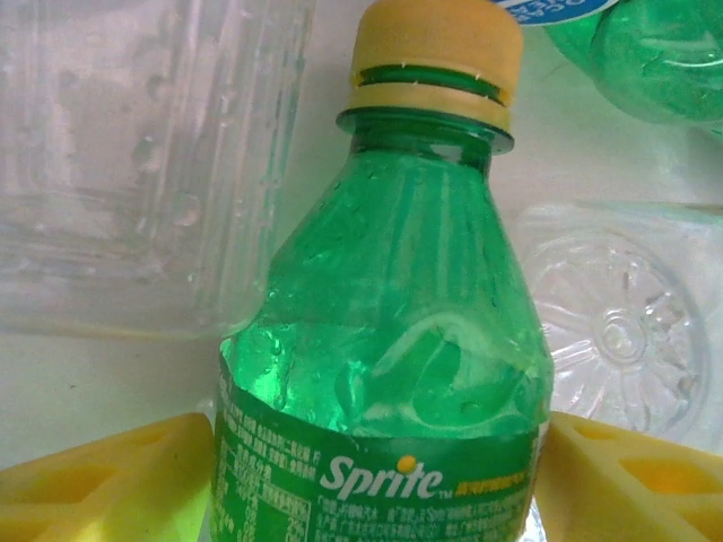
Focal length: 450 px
range to point (219, 471): 3.0 inches
point (442, 140) z-depth: 2.9 inches
point (555, 67) vs point (461, 342) depth delta: 2.0 inches
point (315, 321) → point (94, 404) length: 2.6 inches
depth to point (94, 404): 3.9 inches
